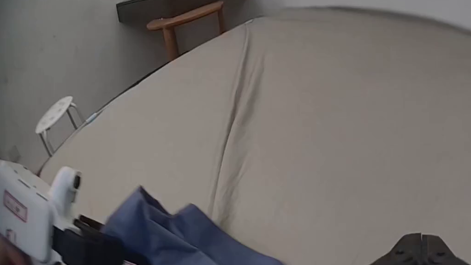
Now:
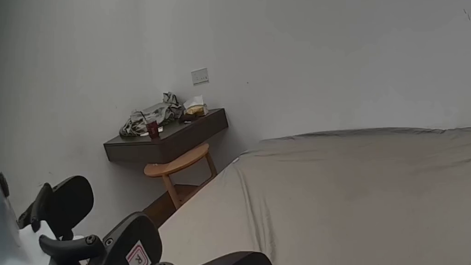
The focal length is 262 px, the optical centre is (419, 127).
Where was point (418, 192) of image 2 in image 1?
[450, 87]
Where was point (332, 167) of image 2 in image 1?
[353, 40]
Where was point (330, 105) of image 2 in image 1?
out of view
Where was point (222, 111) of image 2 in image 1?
out of view
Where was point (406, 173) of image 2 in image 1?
[440, 64]
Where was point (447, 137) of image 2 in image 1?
out of view
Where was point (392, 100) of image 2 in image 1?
out of view
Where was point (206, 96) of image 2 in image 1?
out of view
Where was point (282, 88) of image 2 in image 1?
out of view
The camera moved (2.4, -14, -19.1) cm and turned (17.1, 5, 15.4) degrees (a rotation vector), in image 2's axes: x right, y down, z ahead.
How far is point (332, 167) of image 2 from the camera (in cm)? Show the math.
Same point in image 1: (353, 40)
Lens distortion: too large to triangulate
Depth ≈ 114.1 cm
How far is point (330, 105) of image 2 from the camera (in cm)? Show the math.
Same point in image 1: out of view, so can't triangulate
Depth ≈ 148.9 cm
